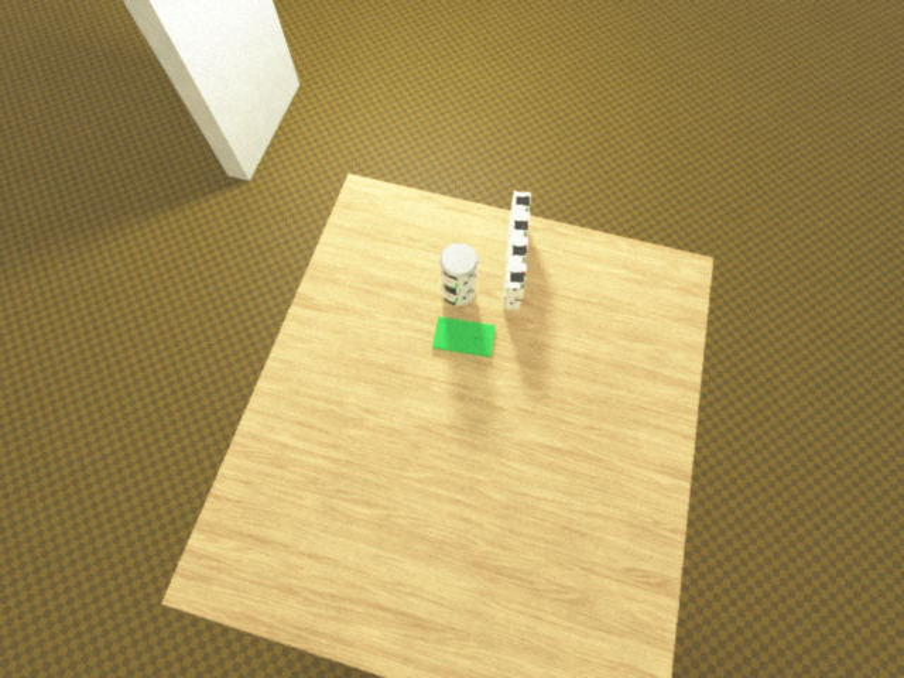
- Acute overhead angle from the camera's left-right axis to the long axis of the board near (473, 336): 9 deg
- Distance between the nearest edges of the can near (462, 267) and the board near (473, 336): 3 centimeters
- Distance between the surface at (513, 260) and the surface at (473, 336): 16 centimeters
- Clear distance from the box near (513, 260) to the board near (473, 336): 4 centimeters
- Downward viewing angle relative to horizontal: 68 deg
